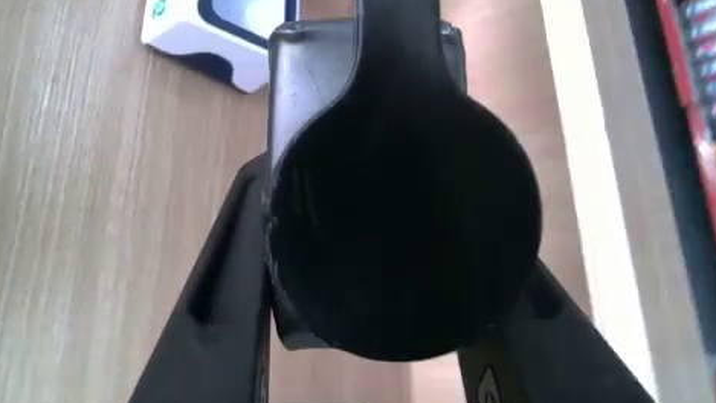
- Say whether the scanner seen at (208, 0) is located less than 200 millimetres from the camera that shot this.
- No
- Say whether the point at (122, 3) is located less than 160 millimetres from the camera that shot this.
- No
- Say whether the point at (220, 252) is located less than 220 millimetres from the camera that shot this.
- Yes
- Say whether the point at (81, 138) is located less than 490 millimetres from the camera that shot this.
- Yes
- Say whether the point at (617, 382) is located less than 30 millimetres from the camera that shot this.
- No
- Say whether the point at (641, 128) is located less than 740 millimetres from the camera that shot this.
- Yes
